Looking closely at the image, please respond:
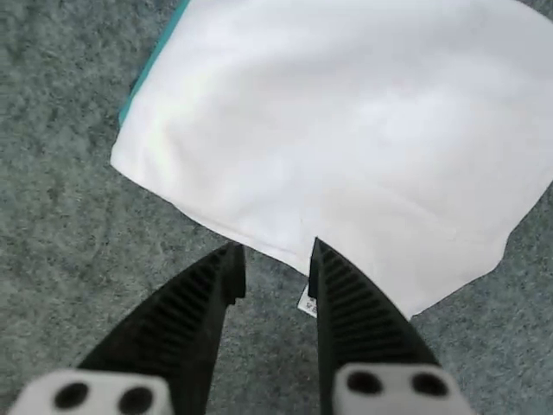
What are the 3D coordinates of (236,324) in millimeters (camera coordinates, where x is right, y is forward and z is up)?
(-21, 234, -73)

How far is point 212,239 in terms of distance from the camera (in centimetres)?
21.4

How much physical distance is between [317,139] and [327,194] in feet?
0.082

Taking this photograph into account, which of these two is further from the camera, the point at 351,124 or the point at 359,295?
the point at 351,124

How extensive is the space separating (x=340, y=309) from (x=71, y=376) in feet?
0.201

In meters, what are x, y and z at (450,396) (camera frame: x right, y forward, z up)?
(0.033, 0.073, -0.036)

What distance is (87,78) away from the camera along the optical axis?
17.9 centimetres

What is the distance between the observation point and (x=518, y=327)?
0.256m

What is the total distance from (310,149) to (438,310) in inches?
5.77

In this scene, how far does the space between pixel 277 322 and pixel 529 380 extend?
0.188 m

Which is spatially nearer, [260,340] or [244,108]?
[244,108]

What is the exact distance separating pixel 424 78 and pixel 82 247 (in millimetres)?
184

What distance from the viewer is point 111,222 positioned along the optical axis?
0.663 ft

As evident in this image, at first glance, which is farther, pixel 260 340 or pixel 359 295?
pixel 260 340

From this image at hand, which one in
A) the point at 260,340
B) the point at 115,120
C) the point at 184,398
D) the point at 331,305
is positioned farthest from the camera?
the point at 260,340

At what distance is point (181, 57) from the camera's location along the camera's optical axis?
0.502 feet

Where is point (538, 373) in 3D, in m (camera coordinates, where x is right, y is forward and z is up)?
(0.186, 0.272, -0.120)

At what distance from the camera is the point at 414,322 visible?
0.246 meters

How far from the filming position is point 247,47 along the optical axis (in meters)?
0.153

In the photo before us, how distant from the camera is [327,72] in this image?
0.526ft

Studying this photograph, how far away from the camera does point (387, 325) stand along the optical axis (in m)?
0.093

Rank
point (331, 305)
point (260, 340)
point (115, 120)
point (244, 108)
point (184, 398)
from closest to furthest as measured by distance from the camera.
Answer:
point (184, 398) < point (331, 305) < point (244, 108) < point (115, 120) < point (260, 340)

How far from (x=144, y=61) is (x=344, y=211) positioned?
114 mm
